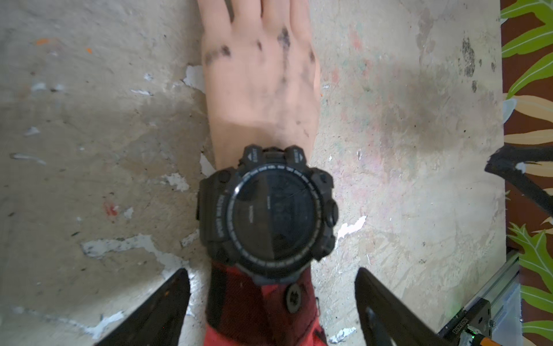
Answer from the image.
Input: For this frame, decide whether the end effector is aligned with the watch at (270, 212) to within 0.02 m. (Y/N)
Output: N
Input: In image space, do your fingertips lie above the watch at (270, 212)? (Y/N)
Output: N
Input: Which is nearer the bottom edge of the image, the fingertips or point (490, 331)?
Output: point (490, 331)
